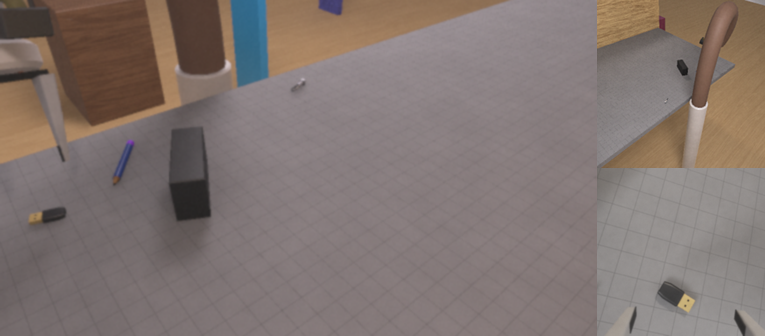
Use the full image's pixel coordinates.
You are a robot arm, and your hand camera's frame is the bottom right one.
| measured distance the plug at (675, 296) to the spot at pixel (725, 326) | 0.057 meters |
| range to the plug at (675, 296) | 0.167 meters |
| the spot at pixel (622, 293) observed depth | 0.164 meters |
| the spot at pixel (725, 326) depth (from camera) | 0.180 meters |
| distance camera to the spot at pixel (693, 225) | 0.192 meters |
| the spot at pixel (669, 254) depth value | 0.181 meters |
